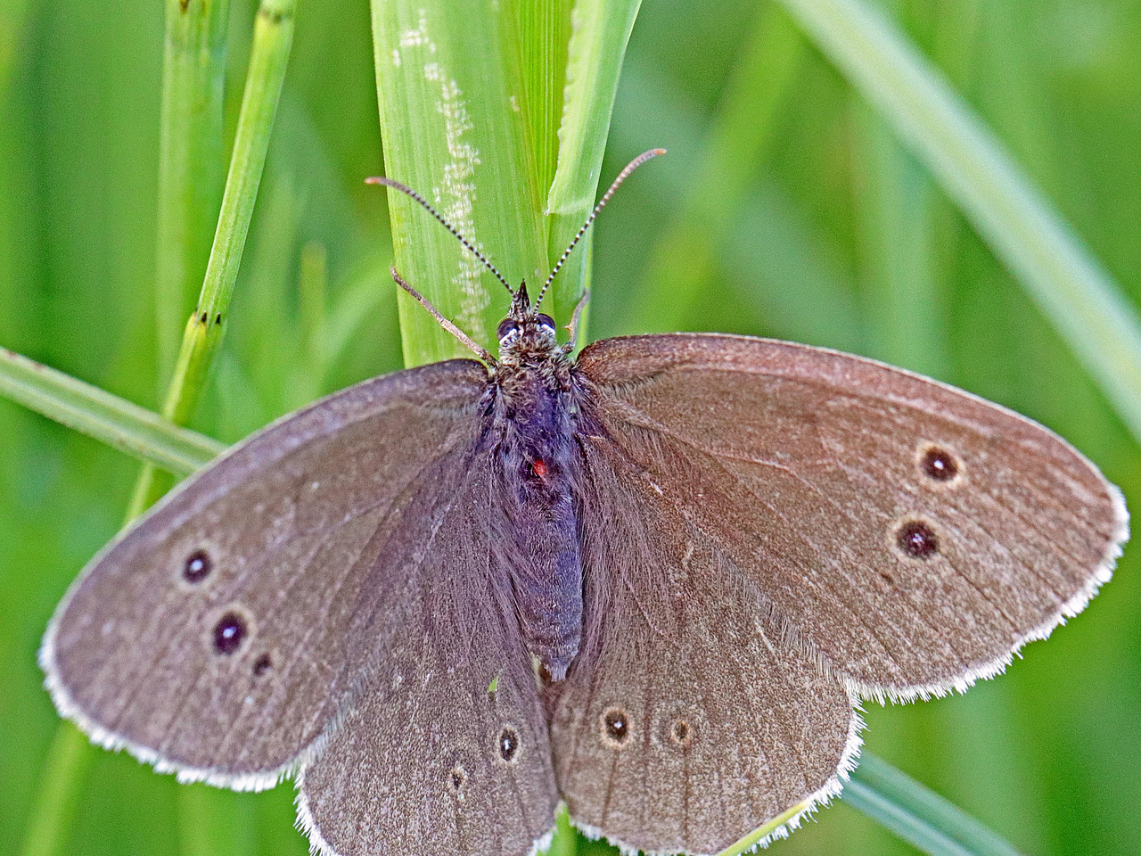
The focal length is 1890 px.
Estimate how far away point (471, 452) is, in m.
0.075
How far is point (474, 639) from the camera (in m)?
0.074
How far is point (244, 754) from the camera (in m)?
0.066
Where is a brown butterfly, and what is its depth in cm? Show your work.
Pixel: (577, 594)
Edges: (49, 680), (1123, 507)
Span in pixels = √((1123 - 49)² + (680 - 507)²) = 1088 px
Actual span ≈ 4.1 cm
Distance = focal length × actual span / span in pixels = 1890 × 4.1 / 1088 = 7.1 cm
